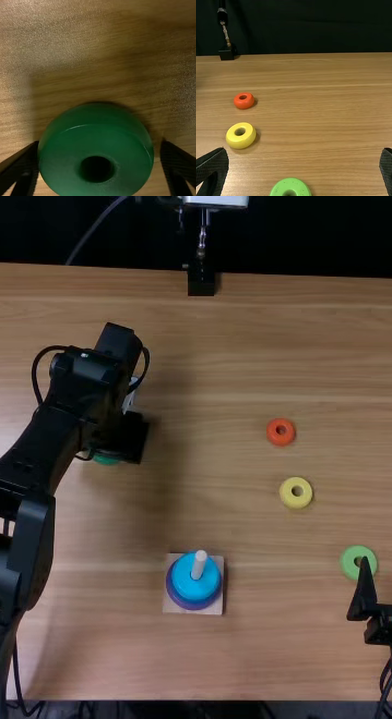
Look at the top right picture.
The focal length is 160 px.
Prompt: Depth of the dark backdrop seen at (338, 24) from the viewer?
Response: about 60.2 centimetres

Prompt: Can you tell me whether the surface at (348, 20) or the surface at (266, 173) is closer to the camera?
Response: the surface at (266, 173)

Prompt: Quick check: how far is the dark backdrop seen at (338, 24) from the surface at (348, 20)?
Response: about 3.9 centimetres

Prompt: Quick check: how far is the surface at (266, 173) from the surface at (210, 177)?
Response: about 16.6 centimetres

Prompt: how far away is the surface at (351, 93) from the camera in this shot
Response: about 38.5 centimetres

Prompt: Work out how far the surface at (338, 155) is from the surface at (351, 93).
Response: about 18.3 centimetres

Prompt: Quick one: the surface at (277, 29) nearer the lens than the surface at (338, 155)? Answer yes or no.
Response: no

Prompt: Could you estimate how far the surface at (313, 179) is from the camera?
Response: about 22.2 centimetres

